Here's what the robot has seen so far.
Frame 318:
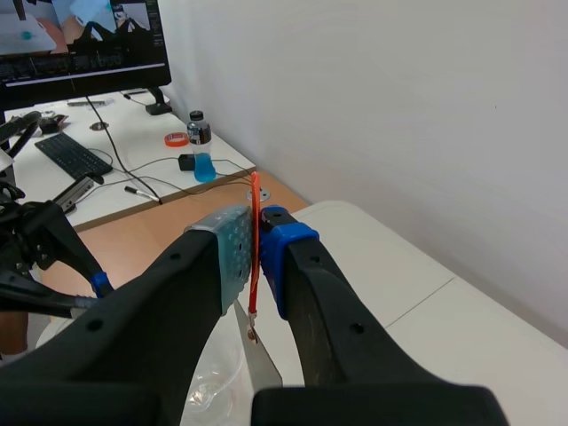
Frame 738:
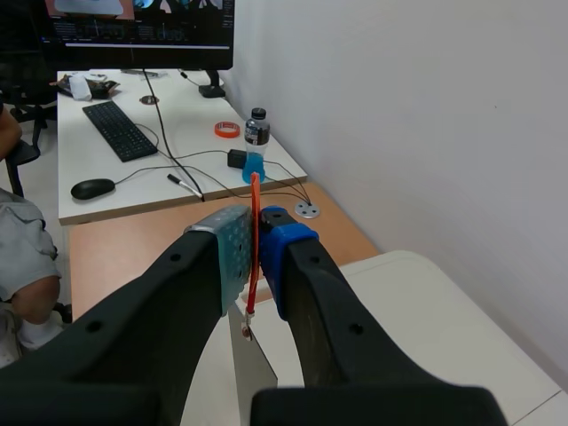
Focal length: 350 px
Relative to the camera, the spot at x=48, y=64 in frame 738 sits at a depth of 107.9 centimeters.
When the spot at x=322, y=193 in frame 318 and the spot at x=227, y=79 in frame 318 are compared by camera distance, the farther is the spot at x=227, y=79 in frame 318.
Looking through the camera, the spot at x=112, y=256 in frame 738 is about 77.9 centimeters away.
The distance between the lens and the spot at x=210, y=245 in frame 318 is 9.7 centimeters.
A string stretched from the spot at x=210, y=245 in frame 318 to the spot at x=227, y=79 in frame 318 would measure 120.6 centimeters.
